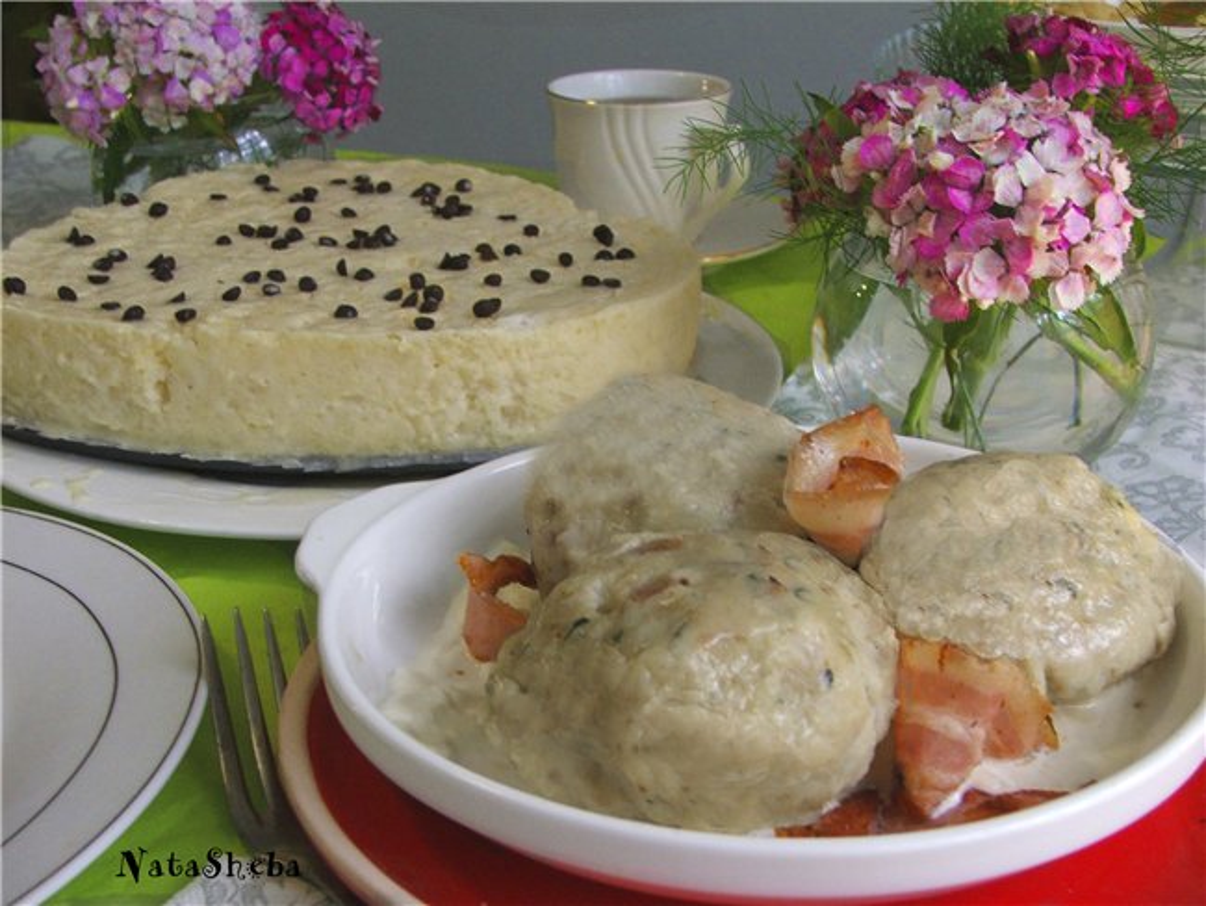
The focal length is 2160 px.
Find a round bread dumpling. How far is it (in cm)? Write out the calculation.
Location: (698, 682)
Endpoints: (490, 704), (895, 663)
Apparent size = sqrt((895 - 490)**2 + (704 - 663)**2) = 407 px
Physical size ~ 8.7 cm
Distance = focal length * physical size / apparent size = 2160 * 8.7 / 407 = 46.2 cm
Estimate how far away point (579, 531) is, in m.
0.523
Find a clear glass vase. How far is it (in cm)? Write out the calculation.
Location: (976, 370)
Endpoints: (806, 362), (1147, 374)
Apparent size = sqrt((1147 - 806)**2 + (374 - 362)**2) = 341 px
Physical size ~ 10.7 cm
Distance = focal length * physical size / apparent size = 2160 * 10.7 / 341 = 67.8 cm
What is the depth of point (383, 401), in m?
0.687
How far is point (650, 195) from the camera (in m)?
0.869
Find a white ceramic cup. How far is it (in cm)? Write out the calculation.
Location: (642, 145)
Endpoints: (548, 91), (737, 192)
Apparent size = sqrt((737 - 548)**2 + (192 - 91)**2) = 214 px
Physical size ~ 8.5 cm
Distance = focal length * physical size / apparent size = 2160 * 8.5 / 214 = 85.8 cm
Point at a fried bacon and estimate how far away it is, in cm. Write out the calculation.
Location: (906, 815)
Endpoints: (776, 830), (1062, 793)
Apparent size = sqrt((1062 - 776)**2 + (830 - 793)**2) = 288 px
Physical size ~ 6.3 cm
Distance = focal length * physical size / apparent size = 2160 * 6.3 / 288 = 47.2 cm
